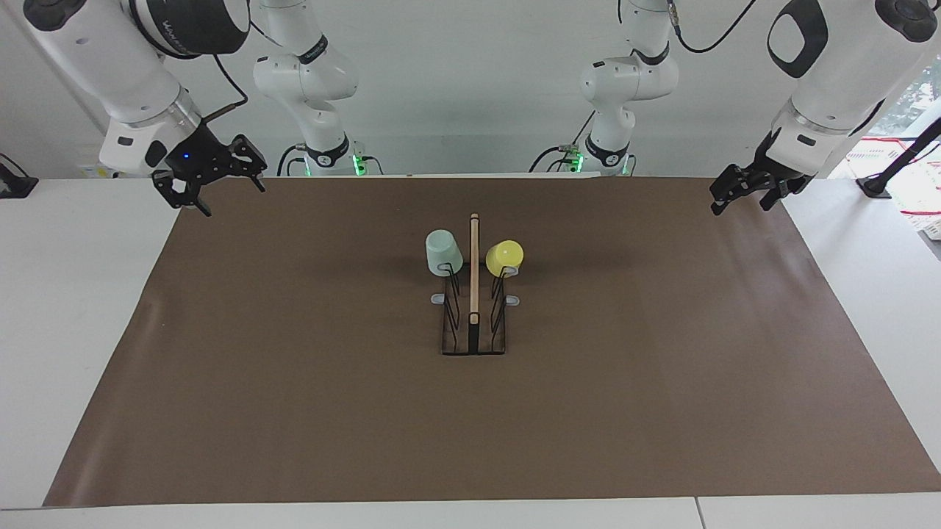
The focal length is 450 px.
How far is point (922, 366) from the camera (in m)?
0.956
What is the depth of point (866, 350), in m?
0.972
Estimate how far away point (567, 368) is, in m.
0.930
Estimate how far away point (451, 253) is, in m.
0.927
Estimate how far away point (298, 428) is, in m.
0.850
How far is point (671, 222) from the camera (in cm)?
116.6
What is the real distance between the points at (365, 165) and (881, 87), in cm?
119.7
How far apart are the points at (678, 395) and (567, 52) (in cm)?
125.2
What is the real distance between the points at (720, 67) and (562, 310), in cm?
130.6
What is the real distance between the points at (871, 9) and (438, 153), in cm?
159.3
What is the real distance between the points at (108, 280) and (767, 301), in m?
1.509
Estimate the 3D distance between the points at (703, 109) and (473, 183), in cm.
119.2
